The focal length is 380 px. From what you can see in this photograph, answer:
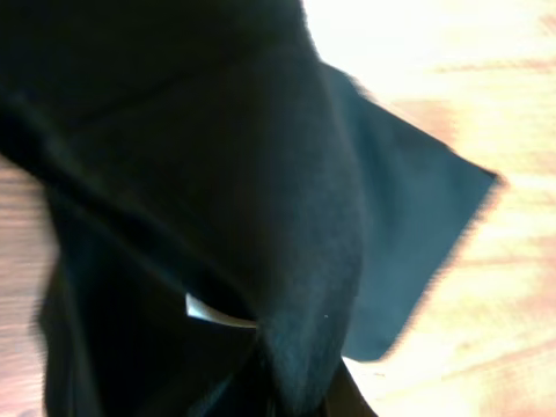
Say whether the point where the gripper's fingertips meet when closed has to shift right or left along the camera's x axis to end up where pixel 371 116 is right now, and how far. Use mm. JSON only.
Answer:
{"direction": "right", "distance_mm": 62}

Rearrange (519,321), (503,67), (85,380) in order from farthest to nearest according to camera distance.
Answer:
(519,321), (503,67), (85,380)

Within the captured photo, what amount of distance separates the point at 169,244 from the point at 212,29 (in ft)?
0.445

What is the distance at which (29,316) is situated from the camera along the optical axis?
0.238m

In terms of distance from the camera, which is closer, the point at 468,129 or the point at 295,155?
the point at 295,155

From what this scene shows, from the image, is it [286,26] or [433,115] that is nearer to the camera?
[286,26]

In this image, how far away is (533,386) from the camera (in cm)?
39.0

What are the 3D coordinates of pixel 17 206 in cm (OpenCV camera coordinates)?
(-14.8, -0.1, 22.0)

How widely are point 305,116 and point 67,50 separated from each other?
5.58 inches

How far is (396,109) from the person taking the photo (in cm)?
26.1

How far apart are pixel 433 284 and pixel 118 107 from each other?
0.274 meters

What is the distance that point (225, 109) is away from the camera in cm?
23.7

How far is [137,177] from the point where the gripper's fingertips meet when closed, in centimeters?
17.6

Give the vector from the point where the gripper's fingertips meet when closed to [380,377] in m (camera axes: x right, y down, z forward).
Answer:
(0.088, 0.116, 0.234)

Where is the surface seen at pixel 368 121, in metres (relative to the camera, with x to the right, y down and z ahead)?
(0.063, -0.061, 0.259)

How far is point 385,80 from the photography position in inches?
9.96

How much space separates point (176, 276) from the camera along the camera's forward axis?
0.256 metres

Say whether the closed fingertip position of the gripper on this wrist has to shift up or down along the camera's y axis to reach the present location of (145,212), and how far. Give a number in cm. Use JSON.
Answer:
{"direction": "up", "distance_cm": 3.1}

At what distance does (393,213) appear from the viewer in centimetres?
28.7

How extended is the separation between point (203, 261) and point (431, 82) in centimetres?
20.1

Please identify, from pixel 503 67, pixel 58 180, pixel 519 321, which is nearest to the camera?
pixel 58 180

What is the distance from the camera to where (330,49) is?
238 mm

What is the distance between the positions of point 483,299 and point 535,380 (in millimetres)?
146

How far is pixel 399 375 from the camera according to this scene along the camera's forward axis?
33.4cm

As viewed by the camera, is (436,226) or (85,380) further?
(436,226)

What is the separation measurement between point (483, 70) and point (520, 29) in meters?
0.041

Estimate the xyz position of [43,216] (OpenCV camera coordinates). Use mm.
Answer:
(-137, 4, 225)
